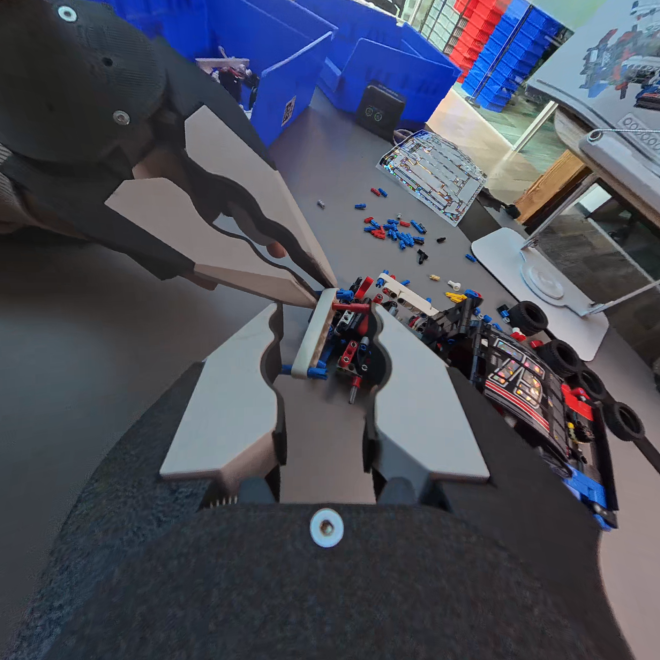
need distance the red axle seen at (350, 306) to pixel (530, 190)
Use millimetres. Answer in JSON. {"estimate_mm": 2772}
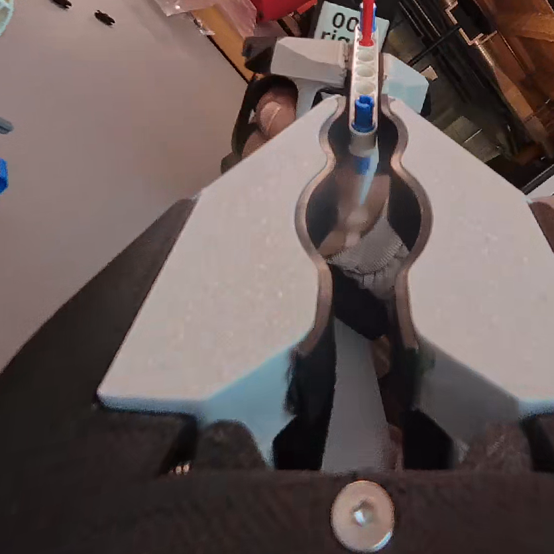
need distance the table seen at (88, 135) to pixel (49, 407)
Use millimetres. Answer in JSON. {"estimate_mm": 222}
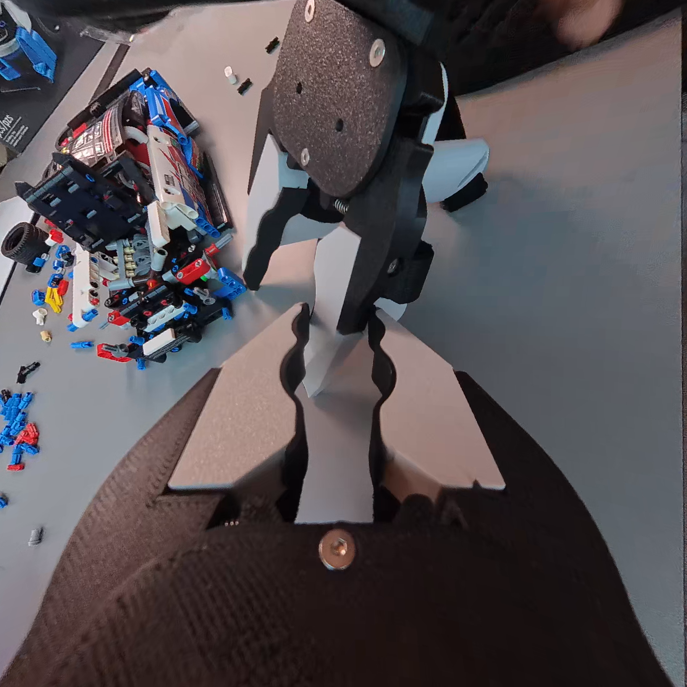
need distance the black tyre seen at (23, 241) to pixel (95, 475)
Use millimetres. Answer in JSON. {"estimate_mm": 270}
